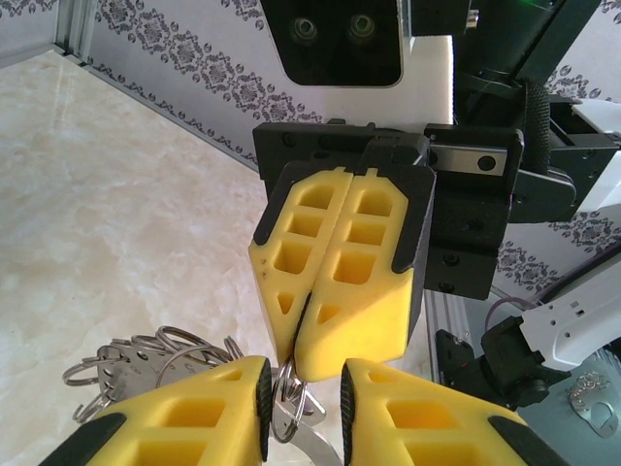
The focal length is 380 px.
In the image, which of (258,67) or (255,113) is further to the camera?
(255,113)

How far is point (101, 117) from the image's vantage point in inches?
20.98

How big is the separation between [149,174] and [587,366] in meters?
0.851

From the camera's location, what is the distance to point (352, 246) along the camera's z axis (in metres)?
0.111

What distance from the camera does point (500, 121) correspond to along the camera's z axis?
8.06 inches

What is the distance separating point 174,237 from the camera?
1.513 feet

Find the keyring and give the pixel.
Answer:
(121,358)

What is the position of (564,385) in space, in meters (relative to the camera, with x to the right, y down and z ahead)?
(0.464, 0.267, 0.673)

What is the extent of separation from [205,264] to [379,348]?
0.376m

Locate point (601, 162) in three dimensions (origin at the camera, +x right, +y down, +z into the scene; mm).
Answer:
(164, -41, 208)

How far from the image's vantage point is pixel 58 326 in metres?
0.332

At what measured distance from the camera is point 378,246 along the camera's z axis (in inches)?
4.29

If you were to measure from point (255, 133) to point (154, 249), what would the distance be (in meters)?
0.323

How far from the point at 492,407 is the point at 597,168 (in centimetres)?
20.6

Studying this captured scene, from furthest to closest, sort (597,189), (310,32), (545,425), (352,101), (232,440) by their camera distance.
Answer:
(545,425) > (597,189) > (352,101) > (310,32) > (232,440)

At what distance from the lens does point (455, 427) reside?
6.2 centimetres

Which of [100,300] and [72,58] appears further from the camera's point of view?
[72,58]

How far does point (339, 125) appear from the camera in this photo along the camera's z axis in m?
0.152
